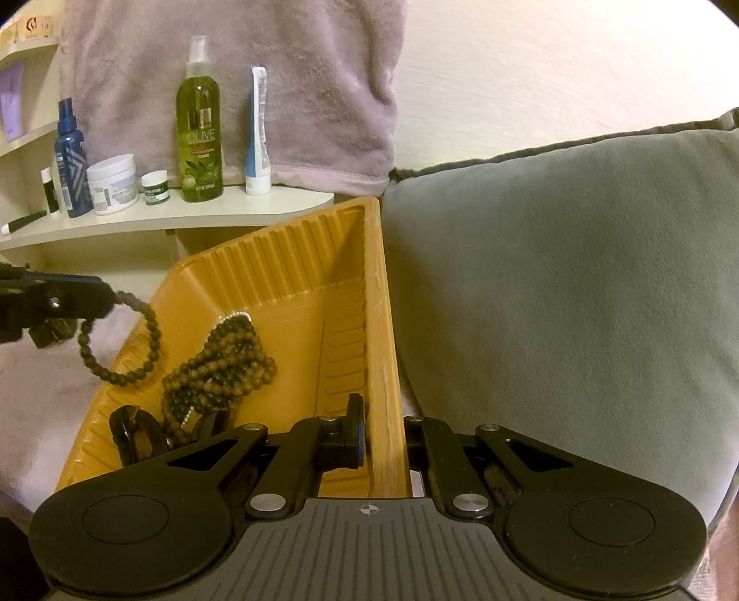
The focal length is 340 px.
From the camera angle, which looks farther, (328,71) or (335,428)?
(328,71)

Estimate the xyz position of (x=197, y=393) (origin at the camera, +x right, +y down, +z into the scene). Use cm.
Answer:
(-12.3, 5.4, 22.4)

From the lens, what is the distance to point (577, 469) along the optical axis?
2.37 inches

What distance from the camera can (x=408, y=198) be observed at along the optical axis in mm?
296

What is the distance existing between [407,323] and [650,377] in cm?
17.5

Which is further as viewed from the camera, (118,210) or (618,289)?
(118,210)

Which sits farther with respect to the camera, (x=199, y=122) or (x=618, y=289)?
(x=199, y=122)

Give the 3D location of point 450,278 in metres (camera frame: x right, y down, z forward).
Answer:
(0.056, -0.027, 0.222)

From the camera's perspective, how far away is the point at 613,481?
0.05 m

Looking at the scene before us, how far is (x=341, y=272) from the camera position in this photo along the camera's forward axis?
296 mm

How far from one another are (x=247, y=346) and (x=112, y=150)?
0.31 m

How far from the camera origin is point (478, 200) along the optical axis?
0.22 metres

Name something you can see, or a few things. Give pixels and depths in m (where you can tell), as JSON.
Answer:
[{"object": "cream shelf", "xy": [185, 217], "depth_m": 0.291}, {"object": "blue bottle", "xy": [72, 162]}, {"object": "dark clip", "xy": [134, 430], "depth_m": 0.153}, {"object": "green olive spray bottle", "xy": [200, 125], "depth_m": 0.268}, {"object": "blue tube", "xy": [259, 134], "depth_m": 0.290}, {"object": "dark beaded bracelet", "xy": [139, 342]}]

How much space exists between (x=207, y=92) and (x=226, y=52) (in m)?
0.06

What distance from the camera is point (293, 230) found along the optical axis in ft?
0.93

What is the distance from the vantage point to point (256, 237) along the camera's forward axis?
0.29 m

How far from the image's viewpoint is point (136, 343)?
21.6cm

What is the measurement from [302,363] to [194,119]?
0.26 meters
